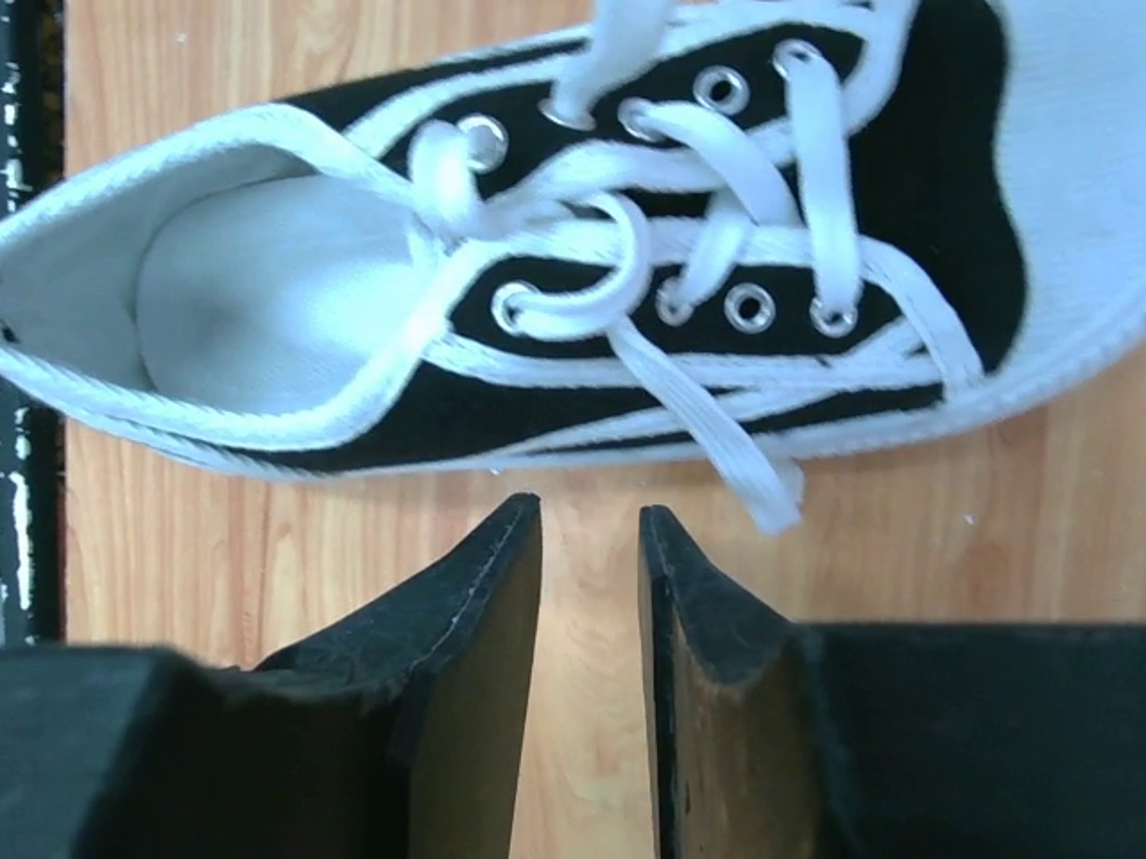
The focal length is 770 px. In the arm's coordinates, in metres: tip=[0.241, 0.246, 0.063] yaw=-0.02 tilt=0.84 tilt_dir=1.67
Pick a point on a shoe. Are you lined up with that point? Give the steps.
Shoe: pixel (744, 233)
Where the gripper would land if lowered straight down: (623, 484)
Offset right in the picture ≈ 0.030 m
Offset up in the picture ≈ 0.052 m
Picture right, in the arm's axes = (cos(yaw), sin(yaw)) = (cos(-0.02), sin(-0.02)) = (1.000, -0.020)
Picture up, in the arm's axes = (-sin(yaw), cos(yaw)) = (0.020, 1.000)
Move = offset right * picture right + offset up * picture up = 0.030 * (1.000, -0.020) + 0.052 * (0.020, 1.000) = (0.031, 0.051) m
New position = tip + move = (0.241, 0.246) + (0.031, 0.051) = (0.272, 0.297) m
Length of the move = sqrt(0.031^2 + 0.051^2) = 0.060 m
Lined up (within 0.02 m)? 0.060 >= 0.02, so no
